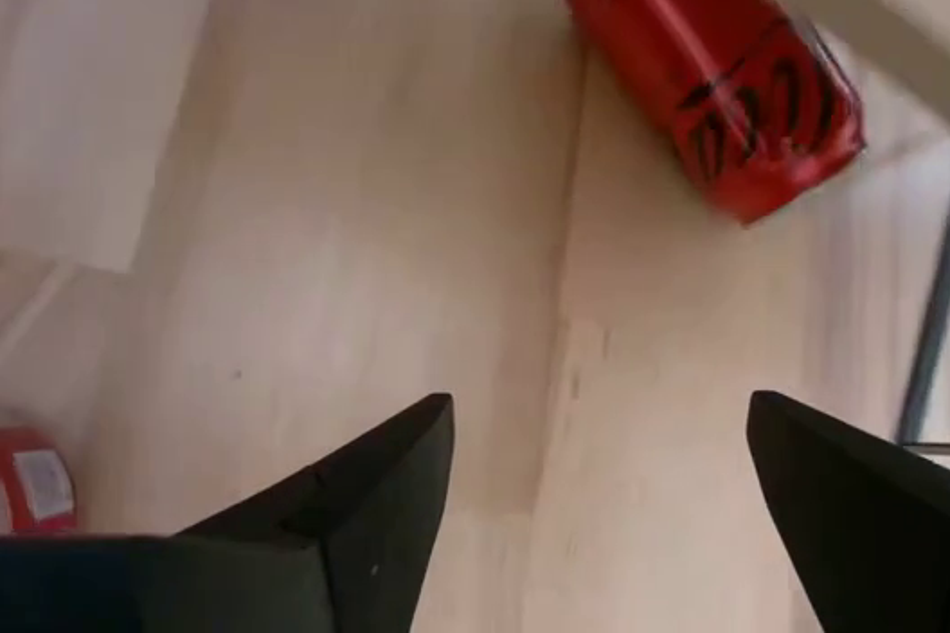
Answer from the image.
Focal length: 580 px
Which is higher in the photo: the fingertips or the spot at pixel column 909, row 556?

the fingertips

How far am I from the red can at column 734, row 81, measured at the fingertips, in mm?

149 millimetres

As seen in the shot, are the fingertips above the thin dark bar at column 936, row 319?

no

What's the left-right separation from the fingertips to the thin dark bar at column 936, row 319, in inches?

right 7 inches

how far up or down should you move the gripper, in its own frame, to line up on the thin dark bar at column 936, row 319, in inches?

down 2 inches

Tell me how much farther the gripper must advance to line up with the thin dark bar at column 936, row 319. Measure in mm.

166 millimetres

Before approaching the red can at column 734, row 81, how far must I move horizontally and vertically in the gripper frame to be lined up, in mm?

right 53 millimetres, then up 60 millimetres

